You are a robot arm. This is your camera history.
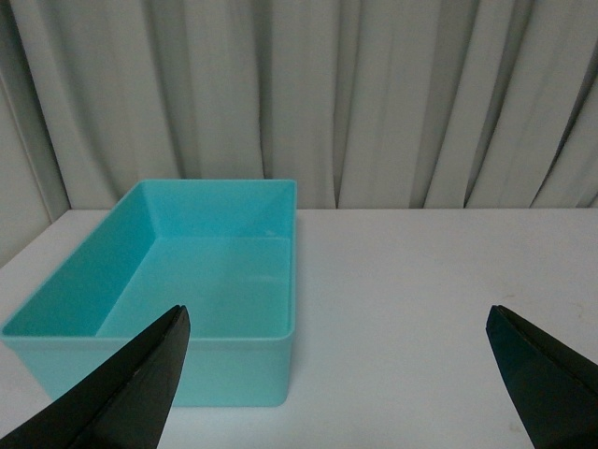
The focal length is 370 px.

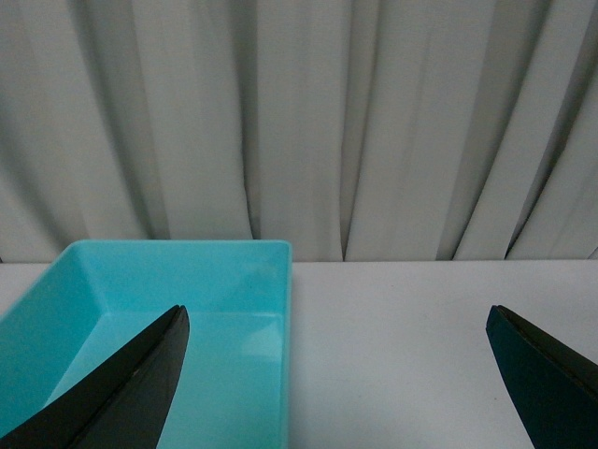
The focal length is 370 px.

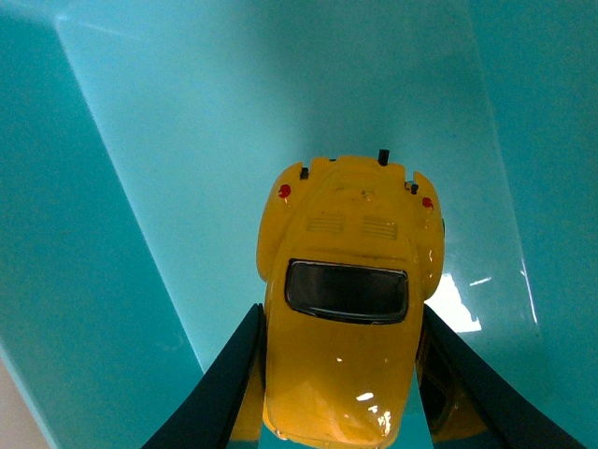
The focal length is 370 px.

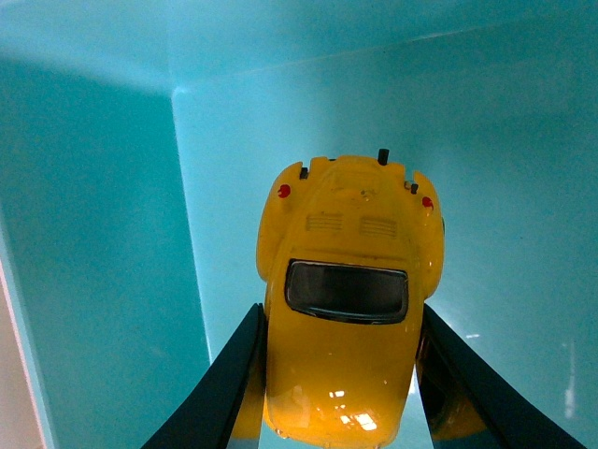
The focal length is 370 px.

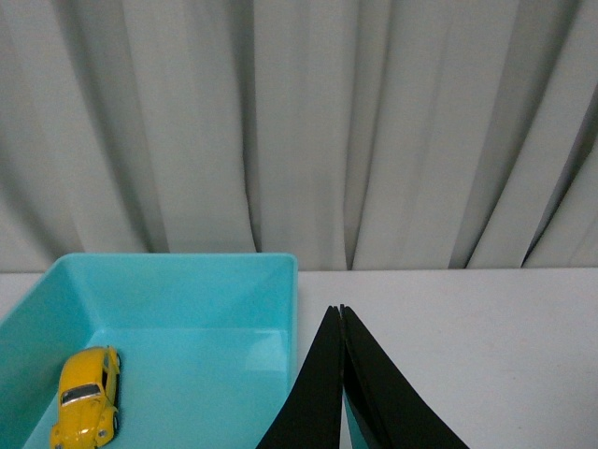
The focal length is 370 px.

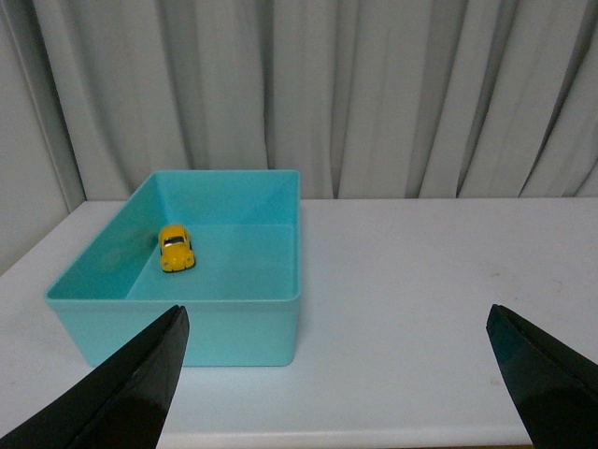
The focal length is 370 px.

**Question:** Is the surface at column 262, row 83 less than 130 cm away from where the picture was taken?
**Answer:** Yes

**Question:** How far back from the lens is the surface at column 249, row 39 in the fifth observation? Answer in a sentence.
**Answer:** The depth of the surface at column 249, row 39 in the fifth observation is 36.6 cm.

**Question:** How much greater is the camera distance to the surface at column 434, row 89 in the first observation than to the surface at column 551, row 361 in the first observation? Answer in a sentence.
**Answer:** The depth gap between the surface at column 551, row 361 in the first observation and the farther surface at column 434, row 89 in the first observation is 51.4 cm.

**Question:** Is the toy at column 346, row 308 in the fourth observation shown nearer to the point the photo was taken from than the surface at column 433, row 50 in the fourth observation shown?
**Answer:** Yes

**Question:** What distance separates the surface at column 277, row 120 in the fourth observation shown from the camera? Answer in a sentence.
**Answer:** Relative to the camera, the surface at column 277, row 120 in the fourth observation shown sits at a depth of 19.2 cm.

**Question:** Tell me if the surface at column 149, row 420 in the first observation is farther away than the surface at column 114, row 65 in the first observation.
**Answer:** No

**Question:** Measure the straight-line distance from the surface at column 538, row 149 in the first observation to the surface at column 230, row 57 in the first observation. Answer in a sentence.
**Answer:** The surface at column 538, row 149 in the first observation and the surface at column 230, row 57 in the first observation are 52.0 cm apart.

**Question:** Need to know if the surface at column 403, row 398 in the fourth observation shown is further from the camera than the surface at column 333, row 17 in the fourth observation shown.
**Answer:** No

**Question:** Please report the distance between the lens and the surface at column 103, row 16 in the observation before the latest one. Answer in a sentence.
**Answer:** The surface at column 103, row 16 in the observation before the latest one has a depth from the camera of 35.8 cm.

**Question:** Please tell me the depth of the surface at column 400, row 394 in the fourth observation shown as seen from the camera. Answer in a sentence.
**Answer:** The surface at column 400, row 394 in the fourth observation shown appears at a camera distance of 8.1 cm.

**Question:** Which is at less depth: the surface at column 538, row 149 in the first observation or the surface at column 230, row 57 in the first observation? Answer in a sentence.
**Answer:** Of the surface at column 538, row 149 in the first observation and the surface at column 230, row 57 in the first observation, nearest the camera position is the surface at column 230, row 57 in the first observation.

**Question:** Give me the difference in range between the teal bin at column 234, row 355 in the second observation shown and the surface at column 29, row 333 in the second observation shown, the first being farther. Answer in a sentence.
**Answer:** From the camera, the teal bin at column 234, row 355 in the second observation shown is more distant than the surface at column 29, row 333 in the second observation shown by 6.4 cm.

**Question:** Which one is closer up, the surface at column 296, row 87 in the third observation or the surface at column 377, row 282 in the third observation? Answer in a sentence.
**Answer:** From the camera's viewpoint, the closer of the surface at column 296, row 87 in the third observation and the surface at column 377, row 282 in the third observation is the surface at column 377, row 282 in the third observation.

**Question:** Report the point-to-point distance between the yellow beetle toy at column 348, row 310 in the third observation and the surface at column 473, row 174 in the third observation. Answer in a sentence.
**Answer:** The segment joining the yellow beetle toy at column 348, row 310 in the third observation and the surface at column 473, row 174 in the third observation has a length of 11.8 cm.

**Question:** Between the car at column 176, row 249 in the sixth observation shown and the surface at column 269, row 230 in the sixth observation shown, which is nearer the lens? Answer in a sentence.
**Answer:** Of the surface at column 269, row 230 in the sixth observation shown and the car at column 176, row 249 in the sixth observation shown, the one in front from the camera's view is the car at column 176, row 249 in the sixth observation shown.

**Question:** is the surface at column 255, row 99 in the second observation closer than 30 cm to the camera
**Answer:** No

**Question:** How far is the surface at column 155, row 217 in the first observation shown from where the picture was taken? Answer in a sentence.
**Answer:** The surface at column 155, row 217 in the first observation shown sits 58.5 cm from the camera.

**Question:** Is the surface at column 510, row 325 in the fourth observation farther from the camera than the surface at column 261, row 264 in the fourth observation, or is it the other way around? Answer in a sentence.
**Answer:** Comparing the surface at column 261, row 264 in the fourth observation and the surface at column 510, row 325 in the fourth observation, the more distant object is the surface at column 510, row 325 in the fourth observation.

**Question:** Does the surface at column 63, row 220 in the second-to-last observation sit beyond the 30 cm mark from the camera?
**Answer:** Yes

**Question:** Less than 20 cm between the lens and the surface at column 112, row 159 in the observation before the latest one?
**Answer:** No

